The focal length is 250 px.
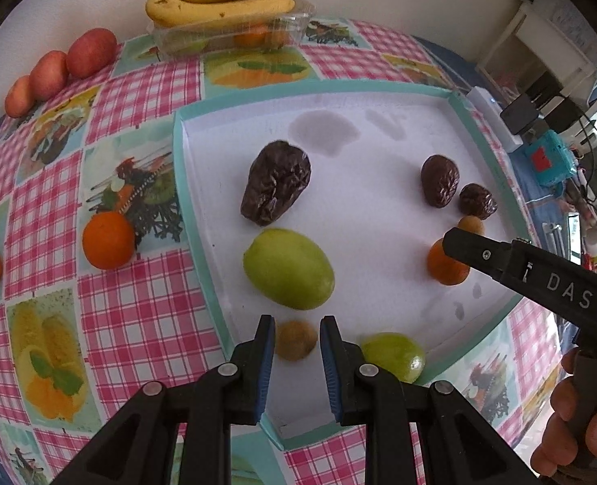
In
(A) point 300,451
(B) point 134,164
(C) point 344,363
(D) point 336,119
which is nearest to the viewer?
(C) point 344,363

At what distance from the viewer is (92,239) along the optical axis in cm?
11.8

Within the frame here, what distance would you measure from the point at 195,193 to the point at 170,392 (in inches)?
5.16

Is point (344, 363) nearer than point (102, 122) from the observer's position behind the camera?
Yes

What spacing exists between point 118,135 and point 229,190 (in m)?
0.132

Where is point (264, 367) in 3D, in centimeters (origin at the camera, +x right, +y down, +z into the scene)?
(-1.2, 4.4, 8.0)

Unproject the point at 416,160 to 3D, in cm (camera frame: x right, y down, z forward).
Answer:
(11.0, -7.8, 20.7)

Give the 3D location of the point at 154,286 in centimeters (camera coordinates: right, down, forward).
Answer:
(-9.6, 2.8, 14.5)

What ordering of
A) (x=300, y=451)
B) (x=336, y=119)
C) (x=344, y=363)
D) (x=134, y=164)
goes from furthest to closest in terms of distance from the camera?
(x=336, y=119) → (x=134, y=164) → (x=300, y=451) → (x=344, y=363)

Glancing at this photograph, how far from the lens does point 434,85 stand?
0.268 metres

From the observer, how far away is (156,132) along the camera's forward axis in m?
0.176

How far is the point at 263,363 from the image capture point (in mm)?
80

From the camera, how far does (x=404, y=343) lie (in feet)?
0.422

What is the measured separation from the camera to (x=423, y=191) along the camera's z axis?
19.7 cm

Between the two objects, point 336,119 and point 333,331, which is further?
point 336,119

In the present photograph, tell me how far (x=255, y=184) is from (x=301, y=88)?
0.332ft

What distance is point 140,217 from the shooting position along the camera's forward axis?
15.7 centimetres

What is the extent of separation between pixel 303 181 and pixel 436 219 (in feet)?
0.403

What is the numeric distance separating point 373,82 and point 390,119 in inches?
1.66

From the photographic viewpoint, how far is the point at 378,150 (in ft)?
0.658

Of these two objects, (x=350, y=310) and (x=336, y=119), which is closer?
(x=350, y=310)

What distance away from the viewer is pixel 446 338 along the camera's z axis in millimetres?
166

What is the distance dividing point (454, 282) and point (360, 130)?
149 mm
